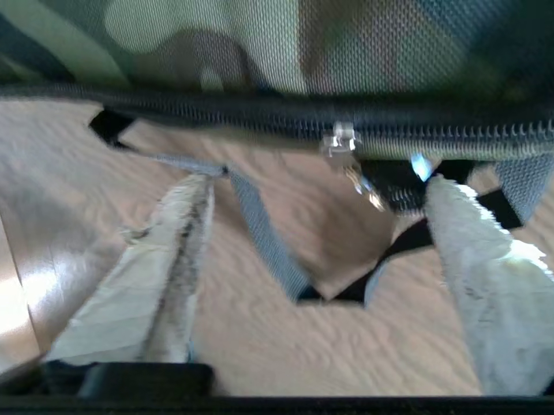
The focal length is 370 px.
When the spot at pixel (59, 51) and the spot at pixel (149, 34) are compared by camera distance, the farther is the spot at pixel (59, 51).
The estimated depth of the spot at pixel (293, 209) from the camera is 30.9cm.
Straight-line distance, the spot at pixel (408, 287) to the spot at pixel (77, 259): 46.2cm.
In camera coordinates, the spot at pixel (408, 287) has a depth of 27.7cm.
